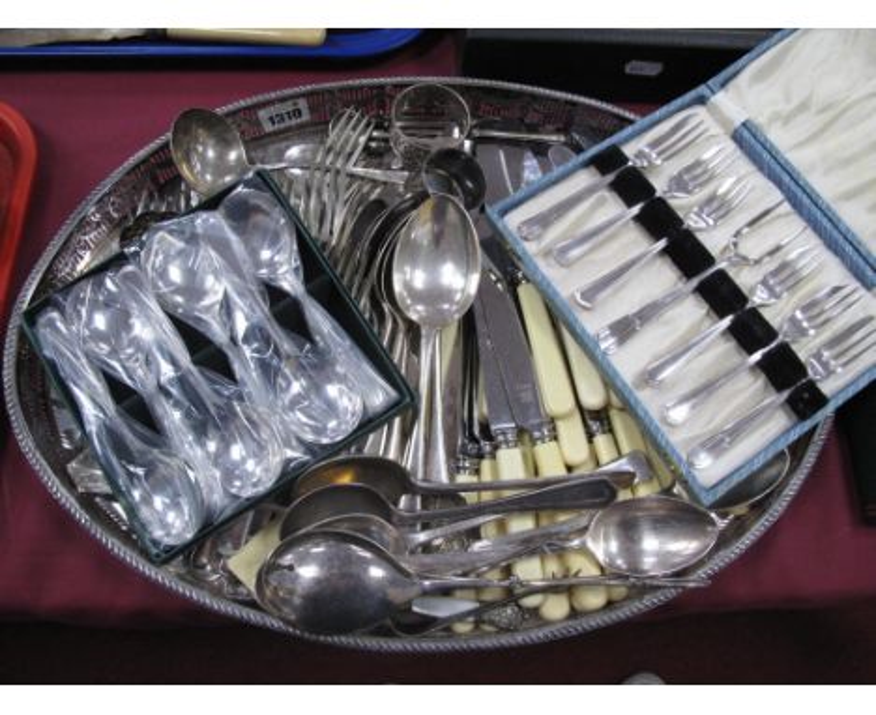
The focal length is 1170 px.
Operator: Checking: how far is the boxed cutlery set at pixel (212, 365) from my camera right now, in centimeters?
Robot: 65.5 centimeters
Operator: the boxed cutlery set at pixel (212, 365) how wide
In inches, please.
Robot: 6.6 inches
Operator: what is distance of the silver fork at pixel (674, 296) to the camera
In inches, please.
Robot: 26.6 inches
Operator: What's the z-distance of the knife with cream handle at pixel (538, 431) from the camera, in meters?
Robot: 0.665 meters
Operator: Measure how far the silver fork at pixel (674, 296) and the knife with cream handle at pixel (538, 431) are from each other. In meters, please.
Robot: 0.112 meters
